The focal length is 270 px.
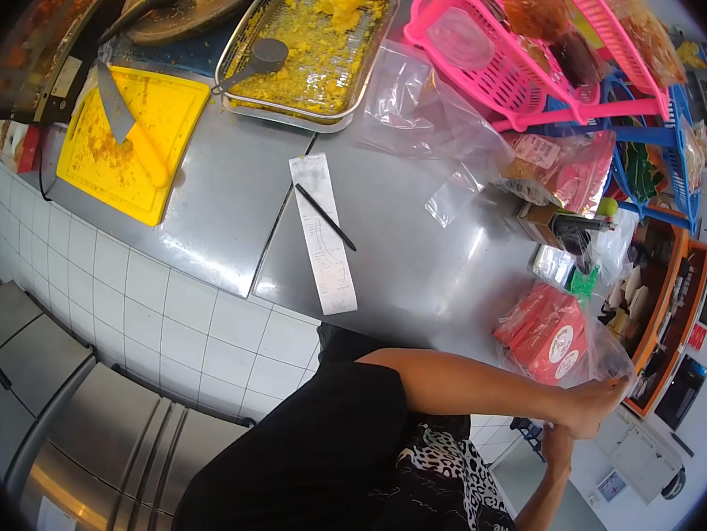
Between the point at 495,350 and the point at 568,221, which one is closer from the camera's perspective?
the point at 568,221

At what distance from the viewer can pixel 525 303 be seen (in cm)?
51.1

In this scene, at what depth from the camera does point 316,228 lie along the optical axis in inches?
16.22

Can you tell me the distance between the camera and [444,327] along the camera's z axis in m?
0.519

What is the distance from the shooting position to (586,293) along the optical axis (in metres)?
0.553

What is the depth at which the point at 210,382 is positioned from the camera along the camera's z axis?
1.495m

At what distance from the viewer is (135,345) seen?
1337 mm

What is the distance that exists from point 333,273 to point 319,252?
0.133ft

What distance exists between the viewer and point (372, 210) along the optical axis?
42.1 centimetres

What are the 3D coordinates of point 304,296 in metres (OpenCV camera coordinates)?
(-0.079, 0.051, 0.433)

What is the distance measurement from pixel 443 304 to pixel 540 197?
0.270 metres

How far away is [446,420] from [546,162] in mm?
412

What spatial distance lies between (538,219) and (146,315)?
1.870 metres

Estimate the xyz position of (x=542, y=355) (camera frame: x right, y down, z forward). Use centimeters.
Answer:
(36.8, 17.7, 41.4)

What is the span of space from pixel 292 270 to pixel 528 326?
1.552 ft

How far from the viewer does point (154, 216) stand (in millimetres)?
350

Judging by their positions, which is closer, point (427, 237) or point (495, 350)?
point (427, 237)

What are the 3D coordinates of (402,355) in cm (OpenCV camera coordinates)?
(5.3, 9.8, 28.2)

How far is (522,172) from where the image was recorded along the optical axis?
0.351 metres

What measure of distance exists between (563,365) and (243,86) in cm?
83.9

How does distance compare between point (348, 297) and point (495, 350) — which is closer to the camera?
point (348, 297)
